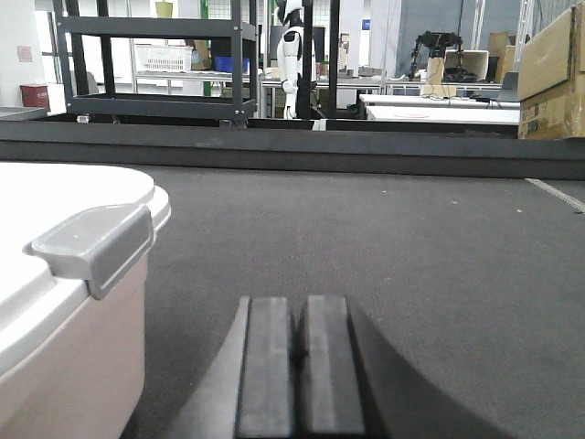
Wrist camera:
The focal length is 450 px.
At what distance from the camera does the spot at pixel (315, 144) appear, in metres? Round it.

Looks like 0.90 m.

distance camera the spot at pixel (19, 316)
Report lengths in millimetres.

165 mm.

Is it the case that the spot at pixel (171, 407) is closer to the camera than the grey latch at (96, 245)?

No.

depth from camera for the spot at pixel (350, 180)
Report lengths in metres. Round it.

About 0.86 m.

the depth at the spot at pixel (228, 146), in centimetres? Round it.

It's 91 cm away.

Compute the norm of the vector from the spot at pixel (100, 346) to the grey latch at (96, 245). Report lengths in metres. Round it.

That's roughly 0.06 m.

